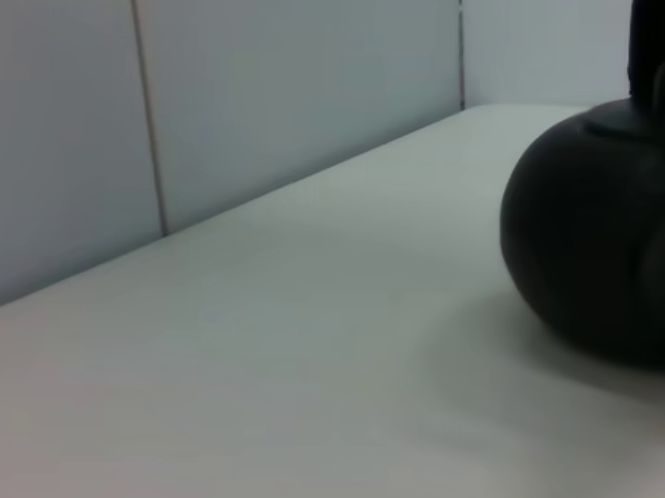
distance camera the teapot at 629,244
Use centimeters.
30 centimeters from the camera.
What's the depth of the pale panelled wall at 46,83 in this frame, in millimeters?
Close to 451 millimeters.
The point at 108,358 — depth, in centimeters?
38 centimeters.
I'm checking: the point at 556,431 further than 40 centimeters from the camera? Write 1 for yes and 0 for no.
0
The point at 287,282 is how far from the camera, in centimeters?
Depth: 45 centimeters.
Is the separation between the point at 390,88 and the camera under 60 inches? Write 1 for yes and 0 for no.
1
